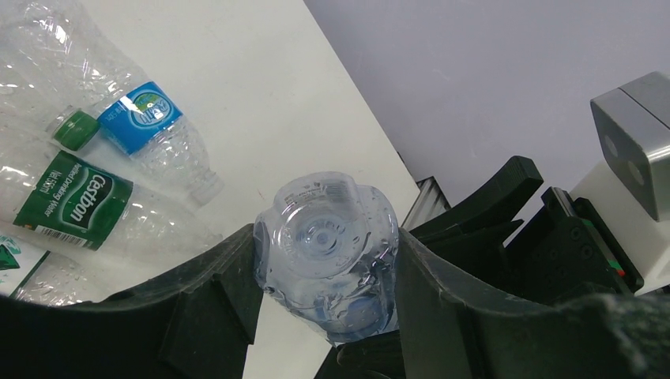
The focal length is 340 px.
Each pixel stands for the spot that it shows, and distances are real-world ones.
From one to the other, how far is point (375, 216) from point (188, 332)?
8.2 cm

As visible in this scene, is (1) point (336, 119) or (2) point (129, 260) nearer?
(2) point (129, 260)

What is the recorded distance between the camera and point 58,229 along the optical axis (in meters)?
0.246

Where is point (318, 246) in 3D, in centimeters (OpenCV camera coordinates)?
(-0.8, 2.1, 13.2)

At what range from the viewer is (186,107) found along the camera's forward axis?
15.16 inches

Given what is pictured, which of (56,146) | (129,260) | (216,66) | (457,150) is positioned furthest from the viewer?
(457,150)

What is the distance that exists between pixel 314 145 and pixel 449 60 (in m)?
0.273

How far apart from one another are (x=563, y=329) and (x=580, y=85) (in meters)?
0.603

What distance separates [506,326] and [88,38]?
372 mm

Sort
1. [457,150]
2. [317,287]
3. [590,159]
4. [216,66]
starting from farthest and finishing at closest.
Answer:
[457,150] → [590,159] → [216,66] → [317,287]

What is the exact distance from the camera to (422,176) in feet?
2.426

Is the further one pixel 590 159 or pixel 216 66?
pixel 590 159

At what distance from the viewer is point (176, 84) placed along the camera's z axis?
1.253ft

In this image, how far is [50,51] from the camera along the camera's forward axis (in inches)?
11.08

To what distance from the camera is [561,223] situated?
0.527ft

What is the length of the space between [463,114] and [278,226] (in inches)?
22.17

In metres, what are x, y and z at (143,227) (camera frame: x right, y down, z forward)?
(-0.166, 0.029, 0.288)

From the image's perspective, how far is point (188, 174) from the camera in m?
0.334

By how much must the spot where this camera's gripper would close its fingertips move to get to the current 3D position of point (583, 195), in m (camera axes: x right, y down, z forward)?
(0.127, -0.015, 0.021)

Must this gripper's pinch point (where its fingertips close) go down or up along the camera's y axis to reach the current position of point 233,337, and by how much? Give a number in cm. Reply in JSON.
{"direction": "down", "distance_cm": 2.6}

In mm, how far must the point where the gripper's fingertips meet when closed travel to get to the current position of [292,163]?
335

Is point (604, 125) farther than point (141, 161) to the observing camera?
No

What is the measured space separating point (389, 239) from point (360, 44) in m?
0.559

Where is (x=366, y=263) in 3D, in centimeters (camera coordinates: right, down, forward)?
(1.0, 2.7, 13.0)

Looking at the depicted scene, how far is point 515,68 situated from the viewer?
0.531 meters

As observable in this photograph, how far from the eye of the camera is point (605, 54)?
0.470 metres

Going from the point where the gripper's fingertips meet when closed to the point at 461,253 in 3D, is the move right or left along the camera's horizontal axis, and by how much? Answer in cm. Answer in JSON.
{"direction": "right", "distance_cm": 7.6}
